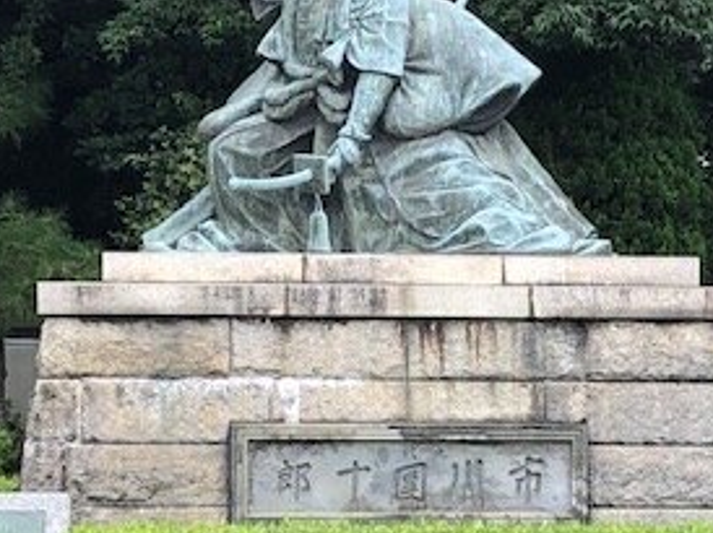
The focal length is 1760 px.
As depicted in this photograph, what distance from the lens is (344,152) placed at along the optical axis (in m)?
10.1

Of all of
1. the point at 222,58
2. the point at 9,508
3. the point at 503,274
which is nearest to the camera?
the point at 9,508

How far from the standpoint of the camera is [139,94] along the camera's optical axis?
18.2 m

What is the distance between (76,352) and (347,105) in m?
2.22

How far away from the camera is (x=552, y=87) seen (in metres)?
18.3

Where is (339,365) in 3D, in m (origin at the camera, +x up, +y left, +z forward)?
(-0.52, 0.09, 9.34)

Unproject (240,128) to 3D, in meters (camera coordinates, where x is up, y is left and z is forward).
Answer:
(0.82, 0.69, 10.55)

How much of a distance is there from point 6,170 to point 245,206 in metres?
10.2

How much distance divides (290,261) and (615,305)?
1782 mm

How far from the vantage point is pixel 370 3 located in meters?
10.3

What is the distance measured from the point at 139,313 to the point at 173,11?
802 cm

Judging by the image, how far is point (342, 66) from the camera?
10.2 m

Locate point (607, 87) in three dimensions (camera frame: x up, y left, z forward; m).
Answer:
(1.84, -2.58, 18.08)

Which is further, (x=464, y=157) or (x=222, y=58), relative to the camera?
(x=222, y=58)

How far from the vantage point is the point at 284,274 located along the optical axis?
31.5 ft

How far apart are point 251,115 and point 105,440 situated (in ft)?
7.78

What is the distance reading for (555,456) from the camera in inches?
367

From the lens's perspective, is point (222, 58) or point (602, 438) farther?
point (222, 58)

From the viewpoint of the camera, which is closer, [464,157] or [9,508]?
[9,508]

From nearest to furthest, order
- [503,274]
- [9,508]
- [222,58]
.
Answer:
[9,508], [503,274], [222,58]

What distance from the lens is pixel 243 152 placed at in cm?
1049

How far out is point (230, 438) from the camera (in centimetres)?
922

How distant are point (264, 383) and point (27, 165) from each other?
1137cm
